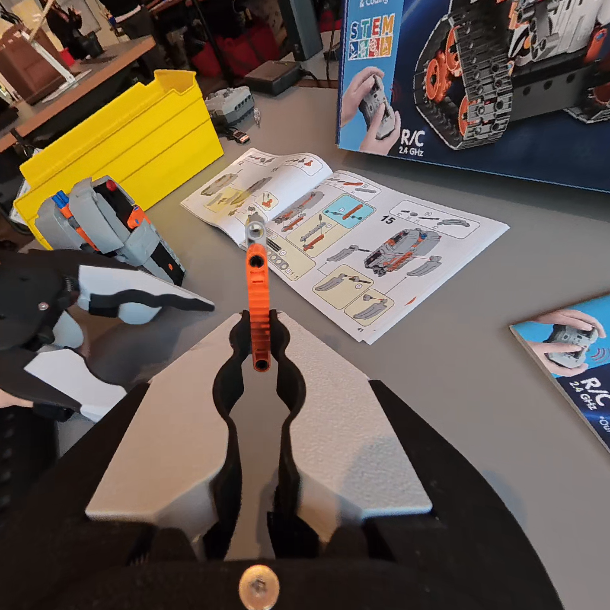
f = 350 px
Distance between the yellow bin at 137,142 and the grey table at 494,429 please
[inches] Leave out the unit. 19.6
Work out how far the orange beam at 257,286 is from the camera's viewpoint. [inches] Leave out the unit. 5.1
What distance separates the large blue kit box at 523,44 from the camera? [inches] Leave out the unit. 9.1
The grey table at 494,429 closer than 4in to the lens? No
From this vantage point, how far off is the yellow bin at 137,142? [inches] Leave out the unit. 18.0
